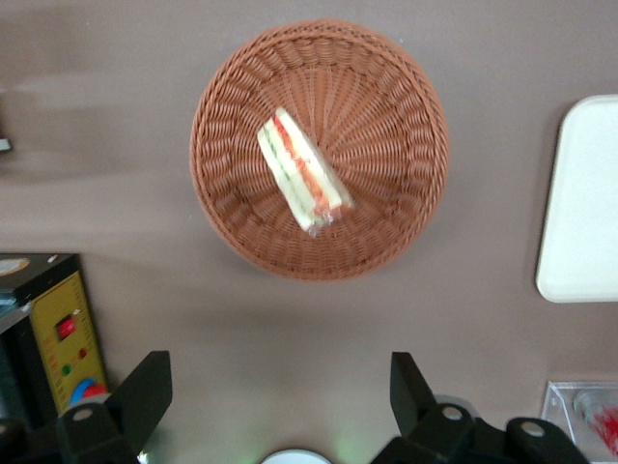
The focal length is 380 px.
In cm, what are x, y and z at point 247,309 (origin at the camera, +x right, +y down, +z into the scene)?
(-9.5, 10.8, 55.5)

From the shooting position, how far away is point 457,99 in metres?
0.446

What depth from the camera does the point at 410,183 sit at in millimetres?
458

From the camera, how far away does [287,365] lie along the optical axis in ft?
1.920

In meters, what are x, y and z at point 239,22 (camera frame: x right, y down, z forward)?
(-0.083, -0.247, 0.430)

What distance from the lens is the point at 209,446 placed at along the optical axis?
0.649 metres

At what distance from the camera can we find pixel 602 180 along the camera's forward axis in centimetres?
46.8

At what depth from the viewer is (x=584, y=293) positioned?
517 mm

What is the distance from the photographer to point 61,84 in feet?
1.513

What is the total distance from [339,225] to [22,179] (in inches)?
17.03

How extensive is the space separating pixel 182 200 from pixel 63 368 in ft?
0.903

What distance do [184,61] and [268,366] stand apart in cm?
44.6

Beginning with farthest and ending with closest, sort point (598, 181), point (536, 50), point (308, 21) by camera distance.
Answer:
1. point (598, 181)
2. point (536, 50)
3. point (308, 21)

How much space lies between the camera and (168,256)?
20.94 inches

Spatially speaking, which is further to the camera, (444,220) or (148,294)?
(148,294)

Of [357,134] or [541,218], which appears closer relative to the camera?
[357,134]

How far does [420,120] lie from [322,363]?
381 mm

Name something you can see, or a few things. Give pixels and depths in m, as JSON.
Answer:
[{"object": "basket", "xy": [387, 117], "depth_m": 0.443}, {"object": "sandwich", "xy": [300, 174], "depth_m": 0.387}, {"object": "yellow panel", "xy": [57, 338], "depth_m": 0.485}]
